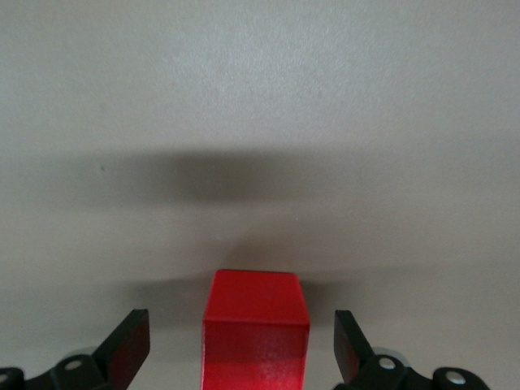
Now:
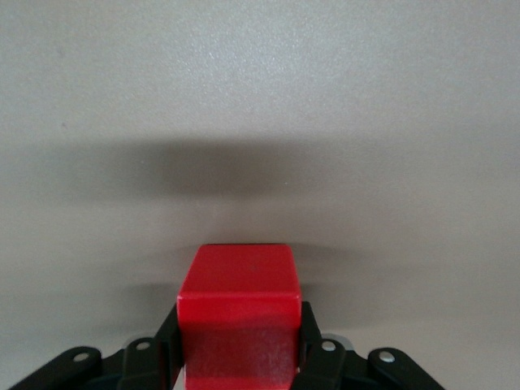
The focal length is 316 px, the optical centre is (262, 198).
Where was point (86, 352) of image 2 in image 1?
on the gripper
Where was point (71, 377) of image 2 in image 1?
on the gripper
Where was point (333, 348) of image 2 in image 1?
on the gripper
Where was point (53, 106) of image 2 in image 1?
[95, 152]
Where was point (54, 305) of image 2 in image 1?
[86, 325]
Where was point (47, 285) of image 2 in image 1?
[81, 307]
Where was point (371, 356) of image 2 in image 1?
on the gripper
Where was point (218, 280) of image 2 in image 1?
[238, 308]
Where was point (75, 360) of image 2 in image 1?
on the gripper
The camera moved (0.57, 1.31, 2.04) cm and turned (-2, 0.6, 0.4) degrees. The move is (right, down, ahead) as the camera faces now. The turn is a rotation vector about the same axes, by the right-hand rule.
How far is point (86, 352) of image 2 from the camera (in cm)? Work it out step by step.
Same point in image 1: it moves with the camera, so can't triangulate
Estimated depth ~ 10.8 cm
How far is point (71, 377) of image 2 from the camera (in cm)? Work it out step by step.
Same point in image 1: it moves with the camera, so can't triangulate
Estimated depth ~ 9.6 cm
